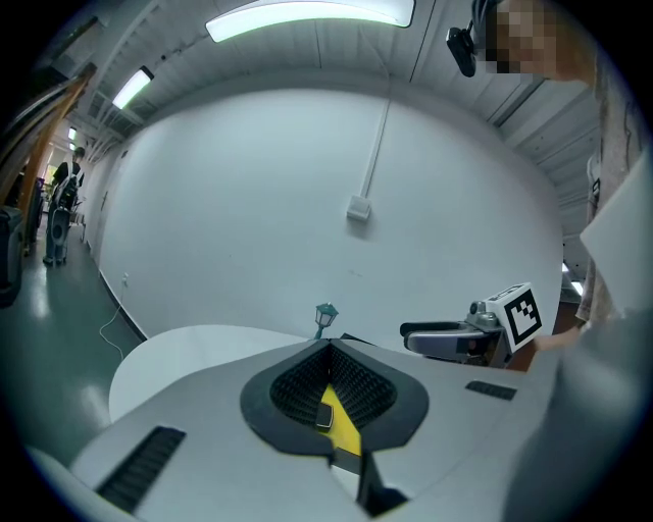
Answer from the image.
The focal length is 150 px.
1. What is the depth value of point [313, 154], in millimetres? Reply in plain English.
It's roughly 669 mm from the lens.
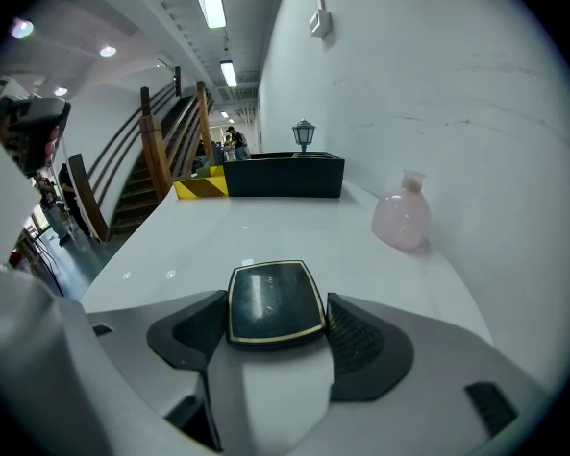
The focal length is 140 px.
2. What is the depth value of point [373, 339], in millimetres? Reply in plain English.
It's roughly 46 mm from the lens.
